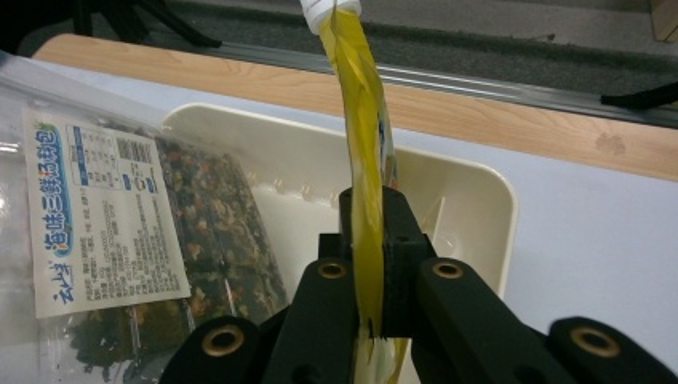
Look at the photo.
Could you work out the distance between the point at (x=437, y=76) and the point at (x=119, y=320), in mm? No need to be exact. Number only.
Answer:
1157
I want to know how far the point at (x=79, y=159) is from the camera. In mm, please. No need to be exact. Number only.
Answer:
157
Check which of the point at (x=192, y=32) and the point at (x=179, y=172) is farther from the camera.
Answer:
point at (x=192, y=32)
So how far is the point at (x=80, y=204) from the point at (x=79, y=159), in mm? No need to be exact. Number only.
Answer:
24
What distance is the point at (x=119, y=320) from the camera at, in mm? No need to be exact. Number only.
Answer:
137
